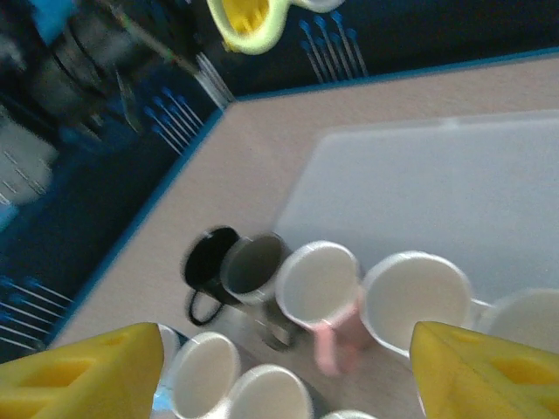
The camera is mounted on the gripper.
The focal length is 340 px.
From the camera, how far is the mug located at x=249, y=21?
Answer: Close to 21.5 centimeters.
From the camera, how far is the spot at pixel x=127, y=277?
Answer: Close to 67.1 centimeters.
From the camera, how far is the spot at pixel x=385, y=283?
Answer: Close to 29.9 centimeters.
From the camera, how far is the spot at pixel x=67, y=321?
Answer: Close to 69.2 centimeters.
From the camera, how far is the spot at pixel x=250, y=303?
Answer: Close to 35.2 centimeters.
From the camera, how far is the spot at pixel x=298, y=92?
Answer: Close to 79.6 centimeters.
